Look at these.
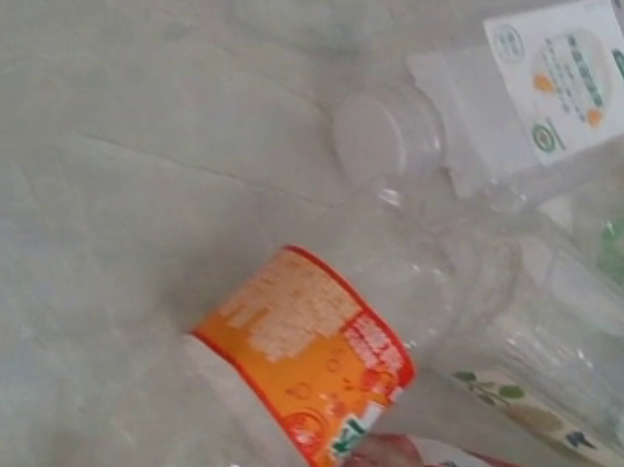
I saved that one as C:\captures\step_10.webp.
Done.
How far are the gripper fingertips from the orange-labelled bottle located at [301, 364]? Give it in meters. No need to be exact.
0.11 m
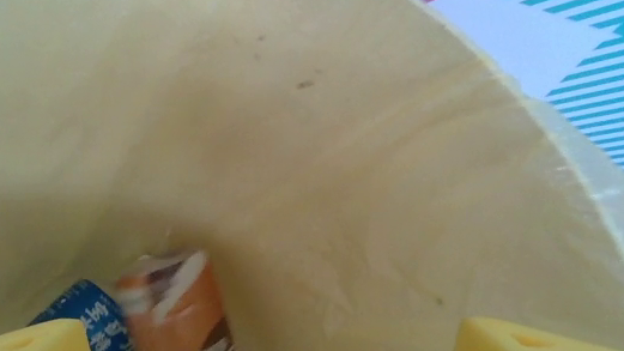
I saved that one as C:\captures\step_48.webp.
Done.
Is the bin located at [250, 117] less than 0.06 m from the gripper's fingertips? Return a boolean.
False
